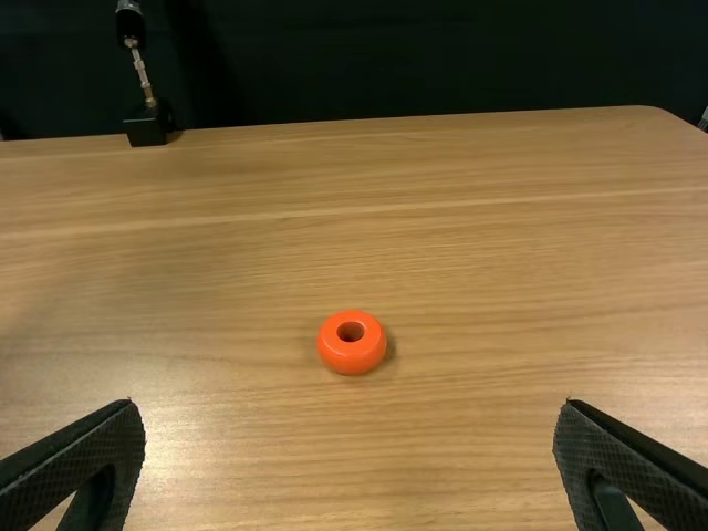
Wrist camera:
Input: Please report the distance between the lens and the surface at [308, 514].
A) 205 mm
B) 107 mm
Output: A)
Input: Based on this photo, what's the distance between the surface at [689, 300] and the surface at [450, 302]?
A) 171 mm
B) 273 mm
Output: A)
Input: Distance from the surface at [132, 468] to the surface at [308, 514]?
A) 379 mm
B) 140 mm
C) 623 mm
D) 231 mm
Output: B)
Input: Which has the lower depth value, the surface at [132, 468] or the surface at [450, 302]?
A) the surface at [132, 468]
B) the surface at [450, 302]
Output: A)
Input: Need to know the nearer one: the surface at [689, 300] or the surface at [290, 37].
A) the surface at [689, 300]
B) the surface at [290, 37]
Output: A)
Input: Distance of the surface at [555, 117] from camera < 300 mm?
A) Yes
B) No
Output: B)
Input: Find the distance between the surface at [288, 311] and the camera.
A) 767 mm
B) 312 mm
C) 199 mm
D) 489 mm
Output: B)
